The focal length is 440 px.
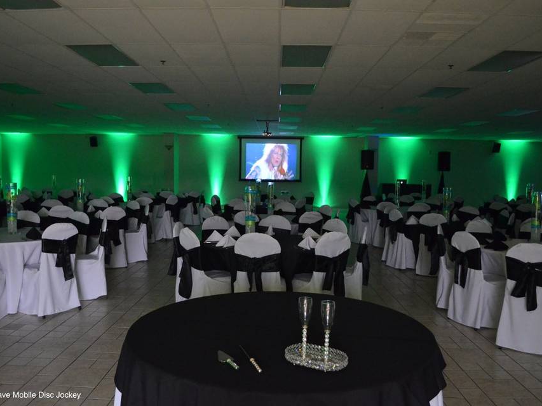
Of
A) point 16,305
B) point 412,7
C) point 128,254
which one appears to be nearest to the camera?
point 412,7

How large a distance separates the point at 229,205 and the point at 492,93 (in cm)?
532

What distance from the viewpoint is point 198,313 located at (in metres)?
2.20

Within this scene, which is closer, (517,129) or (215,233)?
(215,233)

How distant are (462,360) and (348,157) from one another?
1341cm

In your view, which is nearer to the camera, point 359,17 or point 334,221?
point 359,17

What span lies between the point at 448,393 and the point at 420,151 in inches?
583

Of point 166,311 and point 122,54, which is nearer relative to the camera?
point 166,311

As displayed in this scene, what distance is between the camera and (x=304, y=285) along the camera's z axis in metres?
4.39

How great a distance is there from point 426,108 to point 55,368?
8106 millimetres

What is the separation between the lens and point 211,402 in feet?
4.87

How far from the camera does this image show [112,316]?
471 centimetres

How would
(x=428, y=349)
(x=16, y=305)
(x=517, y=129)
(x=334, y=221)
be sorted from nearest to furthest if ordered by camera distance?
(x=428, y=349)
(x=16, y=305)
(x=334, y=221)
(x=517, y=129)

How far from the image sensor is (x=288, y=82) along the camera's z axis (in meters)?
6.51

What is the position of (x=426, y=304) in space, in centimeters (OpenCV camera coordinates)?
(194, 127, 549)

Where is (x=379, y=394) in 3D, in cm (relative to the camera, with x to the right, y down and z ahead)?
(37, 67, 152)

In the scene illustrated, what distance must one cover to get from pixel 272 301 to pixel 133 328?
799 mm

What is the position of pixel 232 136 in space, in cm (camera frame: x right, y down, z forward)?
(-145, -254, 1650)

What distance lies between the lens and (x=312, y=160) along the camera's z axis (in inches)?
658

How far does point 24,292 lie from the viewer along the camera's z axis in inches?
182

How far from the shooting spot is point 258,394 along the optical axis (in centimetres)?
146

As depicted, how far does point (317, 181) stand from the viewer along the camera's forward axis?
55.1 ft

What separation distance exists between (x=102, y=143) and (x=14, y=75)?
10.7 meters
